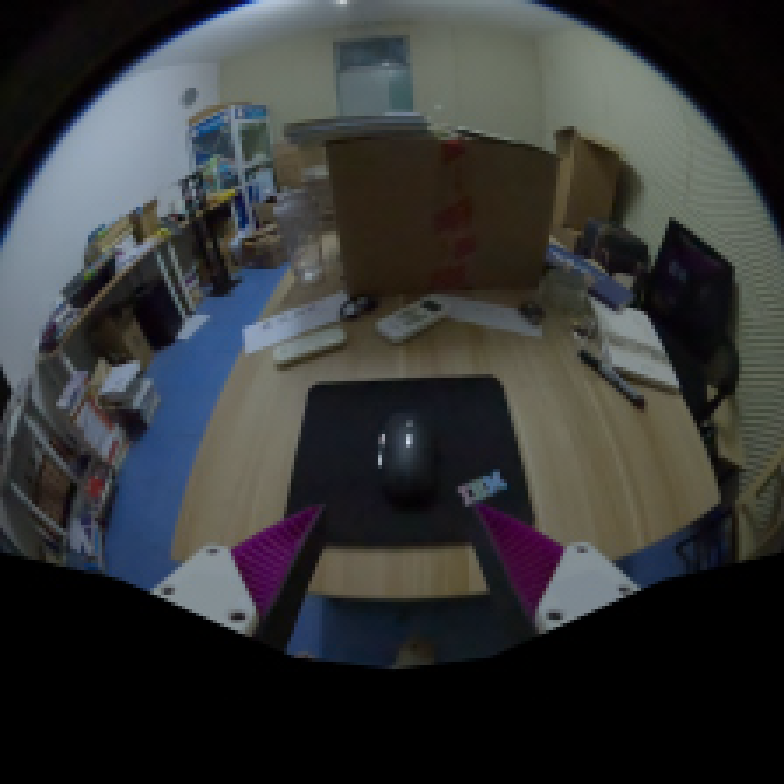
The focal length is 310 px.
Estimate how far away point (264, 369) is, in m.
0.457
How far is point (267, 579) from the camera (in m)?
0.084
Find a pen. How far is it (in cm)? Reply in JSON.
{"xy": [586, 358], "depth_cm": 42.1}
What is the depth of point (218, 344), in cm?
175.0
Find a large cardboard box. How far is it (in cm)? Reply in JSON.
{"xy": [421, 211], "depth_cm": 44.5}
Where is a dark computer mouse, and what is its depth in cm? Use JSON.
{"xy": [407, 446], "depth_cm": 29.7}
